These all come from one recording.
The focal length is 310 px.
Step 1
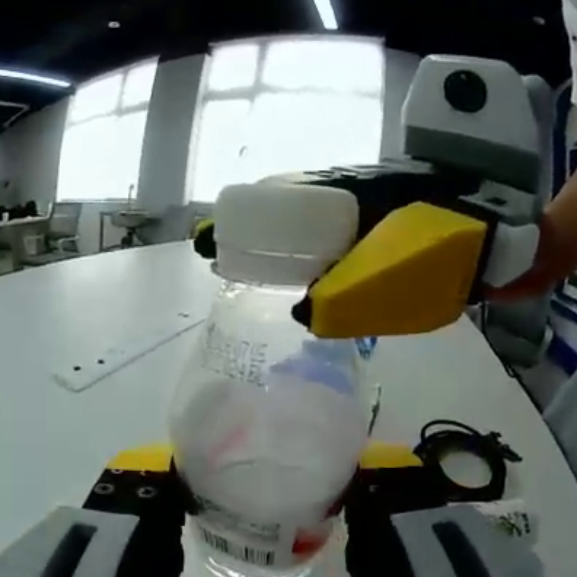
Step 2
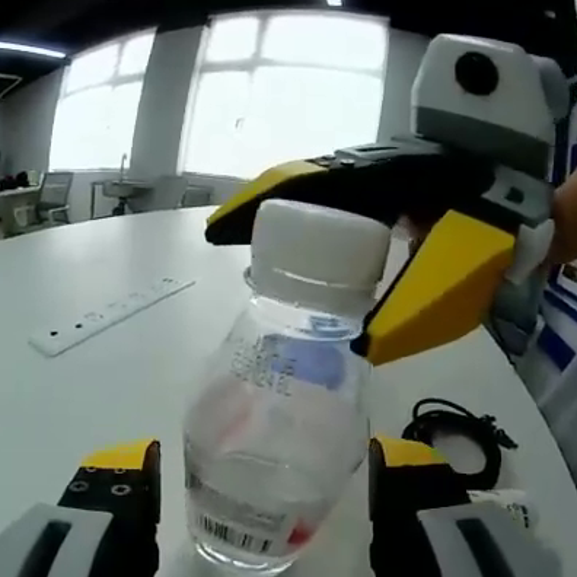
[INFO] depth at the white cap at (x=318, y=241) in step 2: 0.059 m
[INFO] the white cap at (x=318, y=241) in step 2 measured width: 0.021 m
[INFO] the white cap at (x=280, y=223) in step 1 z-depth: 0.060 m
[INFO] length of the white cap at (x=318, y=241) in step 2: 0.030 m
